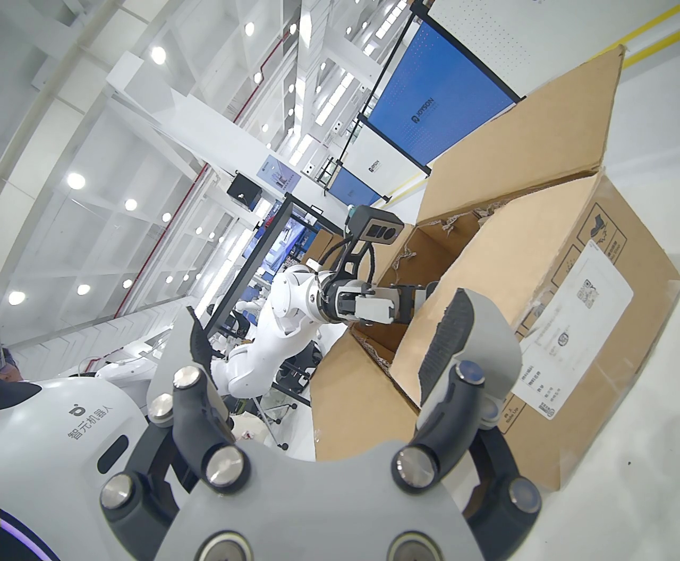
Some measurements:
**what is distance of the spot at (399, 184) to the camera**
388.0 cm

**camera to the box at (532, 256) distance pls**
19.6 cm

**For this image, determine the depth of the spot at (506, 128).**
29.3 cm

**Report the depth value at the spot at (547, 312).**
18.3 cm

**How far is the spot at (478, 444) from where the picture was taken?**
7.7 cm

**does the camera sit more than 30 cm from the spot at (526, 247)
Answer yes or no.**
no

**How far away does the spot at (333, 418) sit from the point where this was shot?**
30.3 cm

